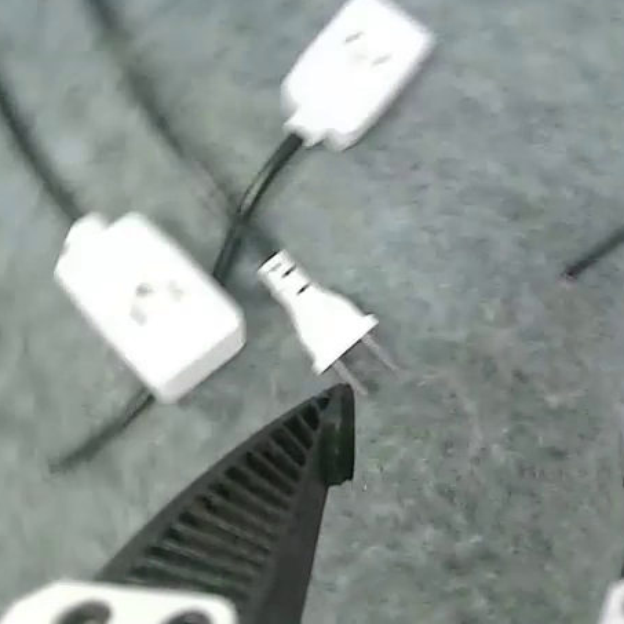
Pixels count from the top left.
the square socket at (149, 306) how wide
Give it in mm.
My estimate is 33 millimeters.

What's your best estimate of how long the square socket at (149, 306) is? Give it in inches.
Best guess, 2.4 inches.

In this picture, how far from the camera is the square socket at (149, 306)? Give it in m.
About 0.171 meters.

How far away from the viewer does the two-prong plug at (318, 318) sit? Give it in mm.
I'd estimate 198 millimeters.

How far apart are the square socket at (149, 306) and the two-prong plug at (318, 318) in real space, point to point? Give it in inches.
Roughly 2.0 inches in a straight line.

